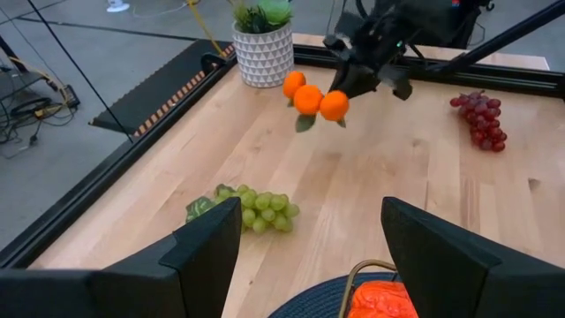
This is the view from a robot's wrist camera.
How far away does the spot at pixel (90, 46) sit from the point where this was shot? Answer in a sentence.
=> From the lens, the spot at pixel (90, 46) is about 3171 millimeters away.
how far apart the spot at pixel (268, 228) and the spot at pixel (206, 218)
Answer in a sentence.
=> The real-world distance between the spot at pixel (268, 228) and the spot at pixel (206, 218) is approximately 335 millimeters.
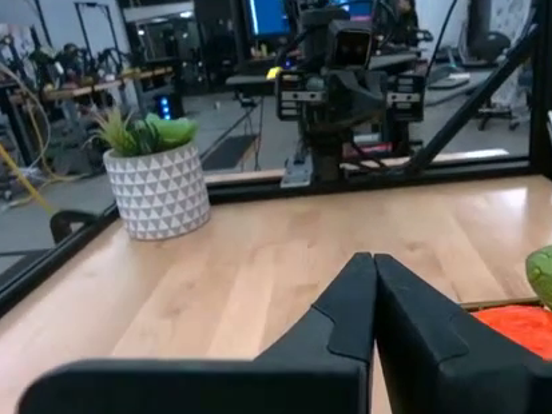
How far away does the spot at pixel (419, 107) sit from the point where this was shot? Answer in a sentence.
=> From the lens, the spot at pixel (419, 107) is about 527 millimeters away.
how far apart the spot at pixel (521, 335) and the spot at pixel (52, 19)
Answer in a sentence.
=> The real-world distance between the spot at pixel (521, 335) and the spot at pixel (52, 19) is approximately 6313 millimeters.
